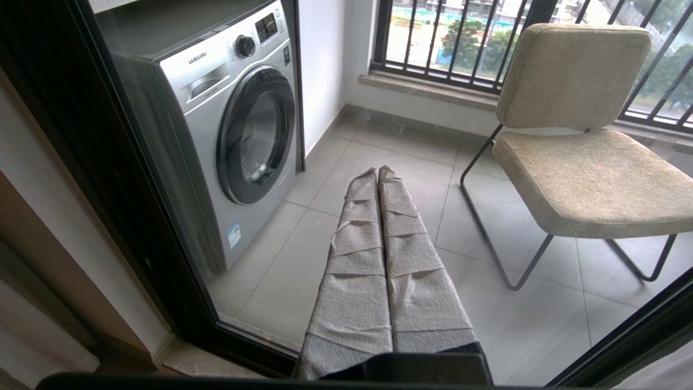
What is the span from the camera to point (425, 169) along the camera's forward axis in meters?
1.811

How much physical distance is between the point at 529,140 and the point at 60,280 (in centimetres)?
159.4

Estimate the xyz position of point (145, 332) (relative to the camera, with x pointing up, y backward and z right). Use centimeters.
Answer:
(-38.1, -100.2, -57.6)

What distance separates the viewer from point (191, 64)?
0.843 metres

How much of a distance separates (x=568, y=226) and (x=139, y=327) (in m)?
1.289

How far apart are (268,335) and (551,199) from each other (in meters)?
1.004

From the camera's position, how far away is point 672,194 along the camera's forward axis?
115.0 centimetres

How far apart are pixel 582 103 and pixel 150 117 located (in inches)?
59.88

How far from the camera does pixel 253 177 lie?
48.20 inches

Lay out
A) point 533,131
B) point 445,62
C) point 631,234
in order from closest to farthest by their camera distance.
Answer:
point 631,234
point 533,131
point 445,62

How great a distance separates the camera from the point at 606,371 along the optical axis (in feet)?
1.652

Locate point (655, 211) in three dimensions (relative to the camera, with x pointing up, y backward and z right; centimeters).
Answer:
(-3.8, -110.1, 98.3)

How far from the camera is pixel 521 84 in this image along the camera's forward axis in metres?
1.314

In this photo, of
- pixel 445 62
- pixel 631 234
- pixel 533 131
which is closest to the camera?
pixel 631 234

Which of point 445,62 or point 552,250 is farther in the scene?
point 445,62

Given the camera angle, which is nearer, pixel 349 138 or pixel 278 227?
pixel 278 227

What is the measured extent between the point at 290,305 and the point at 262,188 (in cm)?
43.5

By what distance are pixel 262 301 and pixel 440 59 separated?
58.88 inches

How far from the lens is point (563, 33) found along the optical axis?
121.7cm

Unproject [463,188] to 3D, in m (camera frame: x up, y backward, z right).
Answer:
(0.050, -1.693, 0.566)

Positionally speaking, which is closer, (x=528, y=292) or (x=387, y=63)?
(x=528, y=292)

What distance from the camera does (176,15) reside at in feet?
2.931

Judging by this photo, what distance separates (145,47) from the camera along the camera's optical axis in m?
0.762
